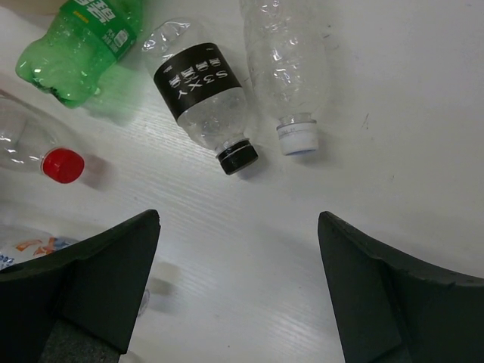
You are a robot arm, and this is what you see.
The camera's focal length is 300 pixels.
Is the labelled bottle at 197,83 on the right-hand or left-hand side of the green bottle at 91,33 in this picture?
Right.

Looking at the picture, is the red cap at 63,165 to the right or to the left of the fingertips?
Left.

In this photo, which way must the red cap at 63,165 travel vertically to reach the labelled bottle at 197,83: up or down?
Up.

In the camera image, is the red cap at 63,165 up or down from the green bottle at 91,33?
Down.

